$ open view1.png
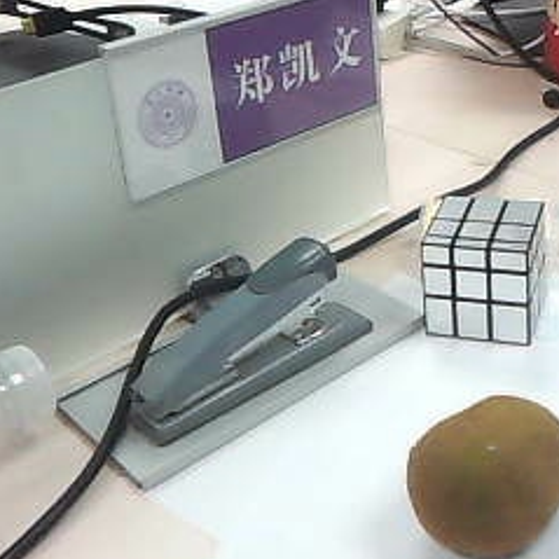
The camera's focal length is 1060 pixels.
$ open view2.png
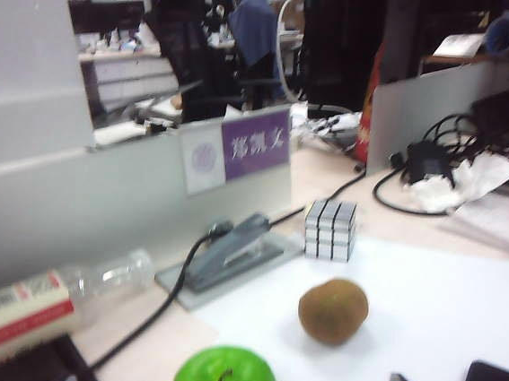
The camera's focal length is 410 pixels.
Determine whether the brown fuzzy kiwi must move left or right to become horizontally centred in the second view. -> Left.
